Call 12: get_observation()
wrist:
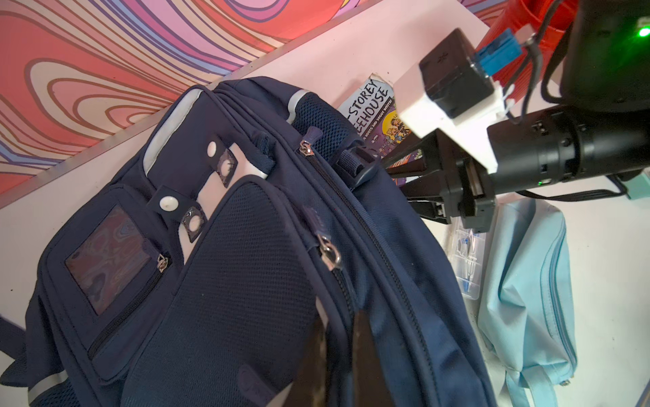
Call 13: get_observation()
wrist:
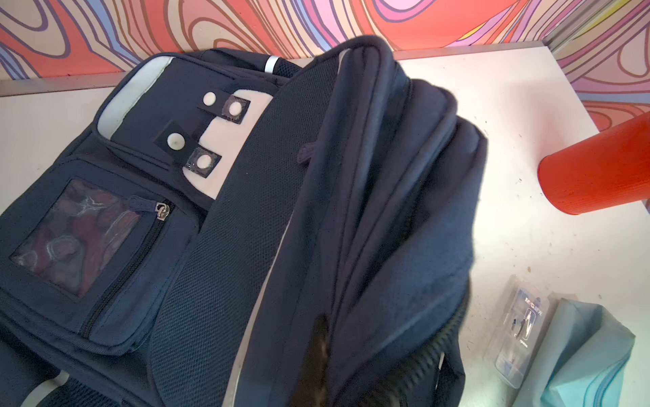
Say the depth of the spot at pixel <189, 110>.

The camera is 278 mm from the spot at pixel <189, 110>.

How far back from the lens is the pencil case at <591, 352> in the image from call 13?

That's 282 mm.

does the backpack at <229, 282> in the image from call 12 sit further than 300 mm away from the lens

No.

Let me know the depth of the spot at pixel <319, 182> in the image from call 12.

Somewhere near 134 mm.

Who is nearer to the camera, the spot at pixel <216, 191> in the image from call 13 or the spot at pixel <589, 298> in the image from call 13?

The spot at pixel <216, 191> in the image from call 13 is the nearer one.

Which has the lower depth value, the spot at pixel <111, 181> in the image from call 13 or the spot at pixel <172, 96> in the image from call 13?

The spot at pixel <111, 181> in the image from call 13 is nearer the lens.

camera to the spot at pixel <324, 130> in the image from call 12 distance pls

About 191 mm from the camera.

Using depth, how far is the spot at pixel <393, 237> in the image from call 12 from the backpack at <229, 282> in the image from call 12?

I'd say 101 mm.

